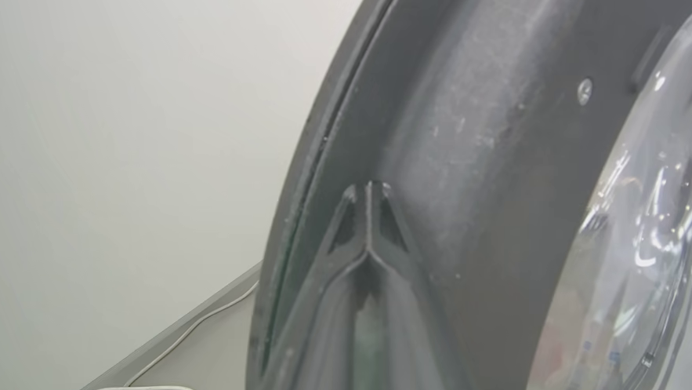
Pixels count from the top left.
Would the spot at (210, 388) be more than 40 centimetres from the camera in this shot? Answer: Yes.
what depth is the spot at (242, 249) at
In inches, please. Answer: 34.9 inches from the camera.
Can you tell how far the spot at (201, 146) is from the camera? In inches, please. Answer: Approximately 28.6 inches.
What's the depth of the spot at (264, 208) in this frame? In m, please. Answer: Around 0.890 metres.
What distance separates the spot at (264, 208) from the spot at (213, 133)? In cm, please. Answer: That's roughly 22.1 centimetres.
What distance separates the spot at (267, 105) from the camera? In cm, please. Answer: 82.0 centimetres.
